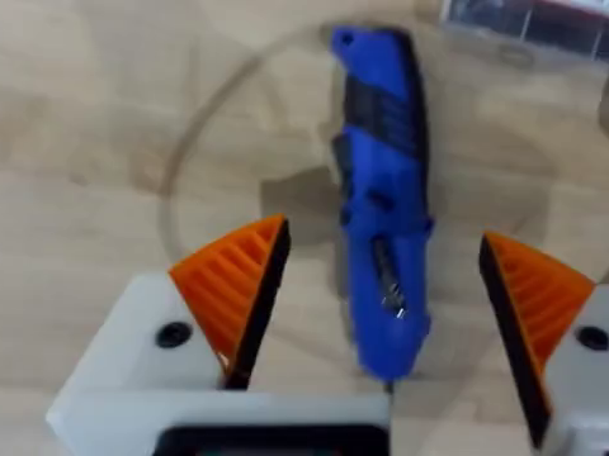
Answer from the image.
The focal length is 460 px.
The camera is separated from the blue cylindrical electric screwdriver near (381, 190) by 25.2 cm.
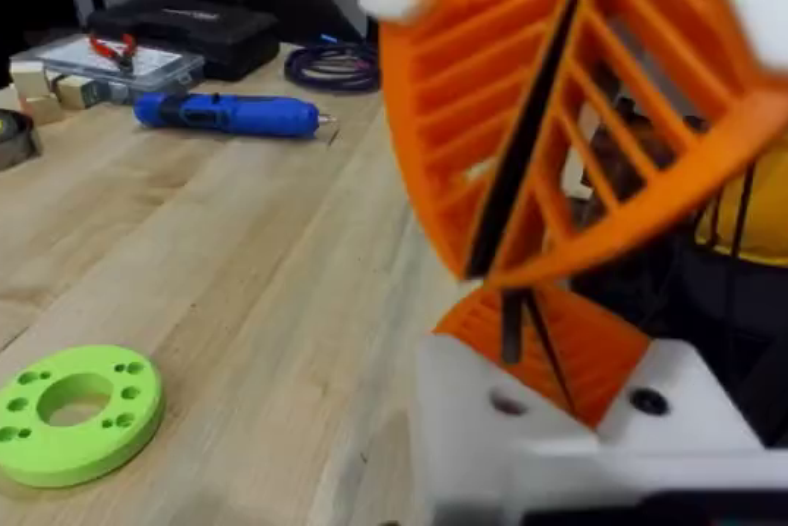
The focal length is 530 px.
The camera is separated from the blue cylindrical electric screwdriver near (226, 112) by 60.3 cm.
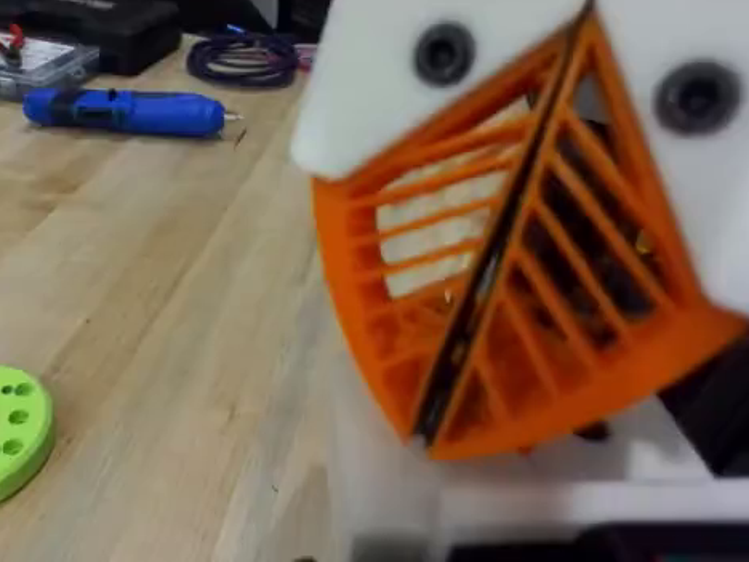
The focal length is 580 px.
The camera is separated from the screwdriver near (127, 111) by 60.2 cm.
